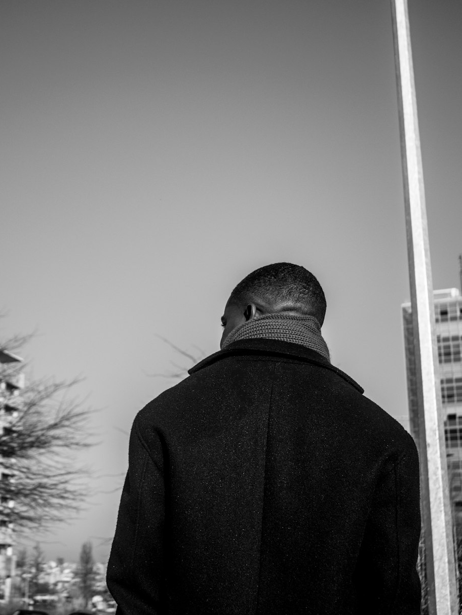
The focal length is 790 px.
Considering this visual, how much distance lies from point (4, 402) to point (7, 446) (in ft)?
4.93

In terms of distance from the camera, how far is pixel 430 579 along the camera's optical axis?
349cm

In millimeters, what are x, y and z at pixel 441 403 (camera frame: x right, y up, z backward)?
(999, -454, -3763)

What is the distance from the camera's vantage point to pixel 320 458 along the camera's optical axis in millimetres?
1685

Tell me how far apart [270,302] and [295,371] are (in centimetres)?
21

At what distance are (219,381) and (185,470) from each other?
21 cm

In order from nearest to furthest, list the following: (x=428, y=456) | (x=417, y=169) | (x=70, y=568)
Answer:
(x=428, y=456), (x=417, y=169), (x=70, y=568)

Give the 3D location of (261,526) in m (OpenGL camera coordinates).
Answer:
(0.06, -0.45, -1.64)

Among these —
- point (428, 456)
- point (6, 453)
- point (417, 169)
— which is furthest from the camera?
point (6, 453)

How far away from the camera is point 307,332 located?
1.85m

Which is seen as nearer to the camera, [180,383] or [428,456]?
[180,383]

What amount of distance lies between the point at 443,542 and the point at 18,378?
1455 cm

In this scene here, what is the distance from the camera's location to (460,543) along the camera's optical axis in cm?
706

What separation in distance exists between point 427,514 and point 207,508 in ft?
7.18

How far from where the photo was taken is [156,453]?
1.70 metres

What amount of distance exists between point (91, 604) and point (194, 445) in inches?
1571

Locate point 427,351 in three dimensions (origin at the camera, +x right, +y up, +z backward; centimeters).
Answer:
(95, -21, -382)

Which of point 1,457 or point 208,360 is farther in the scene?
point 1,457

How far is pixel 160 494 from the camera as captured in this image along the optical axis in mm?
1678

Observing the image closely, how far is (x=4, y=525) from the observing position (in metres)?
16.0

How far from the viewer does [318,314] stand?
6.37 feet

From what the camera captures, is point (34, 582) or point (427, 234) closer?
point (427, 234)

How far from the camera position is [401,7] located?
483 centimetres
